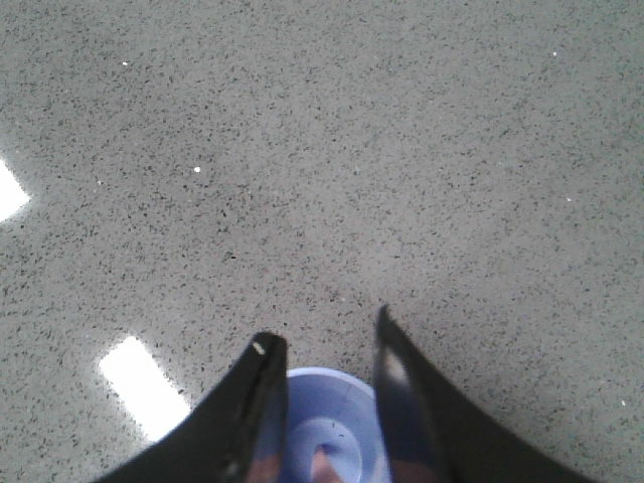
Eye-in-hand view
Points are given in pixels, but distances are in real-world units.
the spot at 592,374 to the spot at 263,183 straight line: 24.6 cm
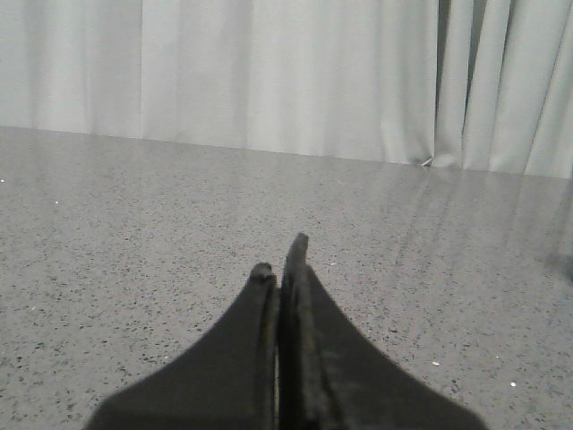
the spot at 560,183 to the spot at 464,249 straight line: 46.3 cm
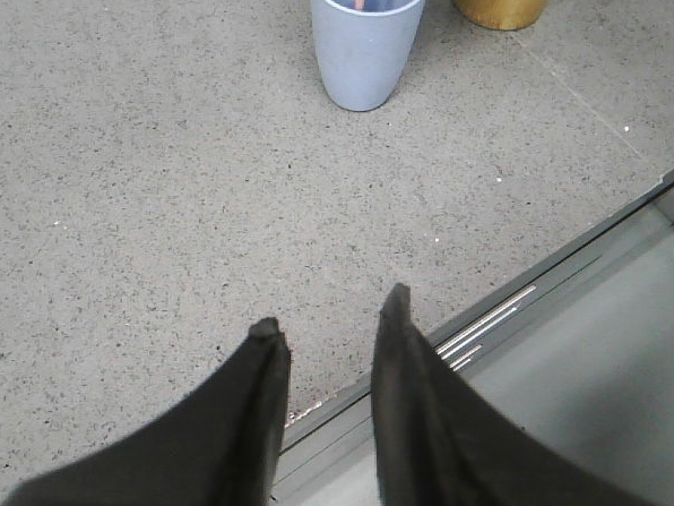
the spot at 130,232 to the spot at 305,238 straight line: 12.0 cm
